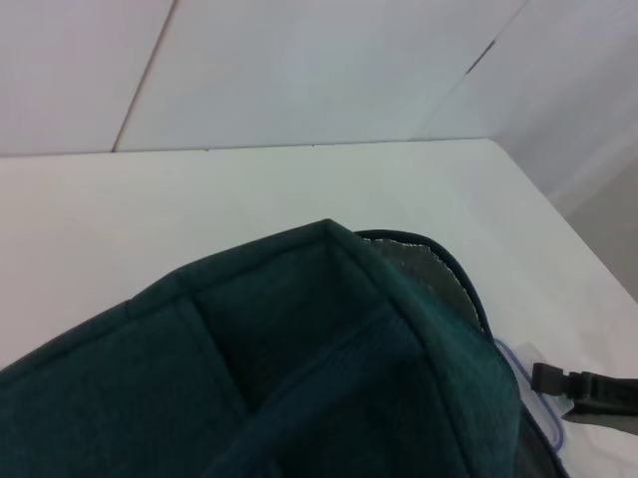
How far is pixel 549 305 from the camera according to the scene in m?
0.682

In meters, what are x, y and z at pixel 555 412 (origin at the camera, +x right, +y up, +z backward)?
(0.223, -0.157, -0.563)

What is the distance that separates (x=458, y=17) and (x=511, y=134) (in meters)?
0.397

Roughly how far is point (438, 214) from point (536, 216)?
0.207m

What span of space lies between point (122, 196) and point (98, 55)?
0.346 ft

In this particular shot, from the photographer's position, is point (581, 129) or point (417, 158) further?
point (581, 129)

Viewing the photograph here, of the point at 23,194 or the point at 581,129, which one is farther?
the point at 581,129

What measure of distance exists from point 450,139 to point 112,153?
486 millimetres

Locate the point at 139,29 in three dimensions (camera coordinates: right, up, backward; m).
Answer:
(-0.109, 0.134, -0.385)

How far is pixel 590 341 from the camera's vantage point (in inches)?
26.76

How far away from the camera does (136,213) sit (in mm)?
445

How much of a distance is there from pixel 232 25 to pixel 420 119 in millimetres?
339

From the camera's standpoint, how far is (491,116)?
2.681ft

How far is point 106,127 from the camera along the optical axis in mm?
444

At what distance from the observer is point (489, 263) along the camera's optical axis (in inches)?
26.39

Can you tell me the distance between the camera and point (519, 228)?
0.761 meters

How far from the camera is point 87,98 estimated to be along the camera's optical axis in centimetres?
41.0

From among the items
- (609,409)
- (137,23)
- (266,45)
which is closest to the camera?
(137,23)

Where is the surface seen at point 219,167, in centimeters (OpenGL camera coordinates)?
(-8.1, 6.5, -52.6)

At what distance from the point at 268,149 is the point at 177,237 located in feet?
0.541

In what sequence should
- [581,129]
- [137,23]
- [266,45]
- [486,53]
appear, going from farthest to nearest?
[581,129] → [486,53] → [266,45] → [137,23]

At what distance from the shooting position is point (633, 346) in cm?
72.6

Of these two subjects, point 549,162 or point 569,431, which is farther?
point 549,162
